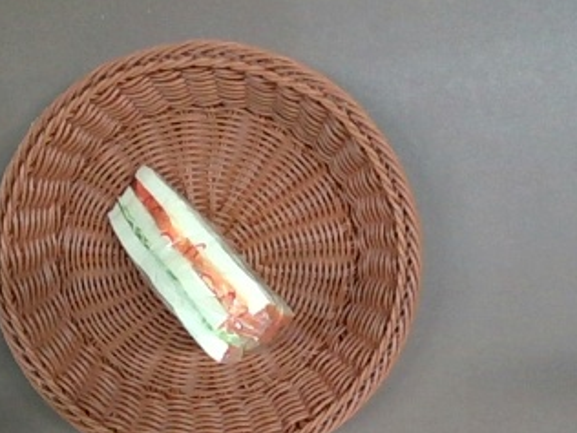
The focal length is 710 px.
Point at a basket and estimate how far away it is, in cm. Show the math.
Position in the image: (68, 326)
Edge pixels: (0, 325), (410, 188)
Apparent size = sqrt((410 - 0)^2 + (325 - 188)^2) = 432 px
Actual size: about 29.4 cm
Depth = focal length * actual size / apparent size = 710 * 29.4 / 432 = 48.3 cm
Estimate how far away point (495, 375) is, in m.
0.548
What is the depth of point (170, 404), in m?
0.538
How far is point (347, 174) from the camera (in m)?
0.496
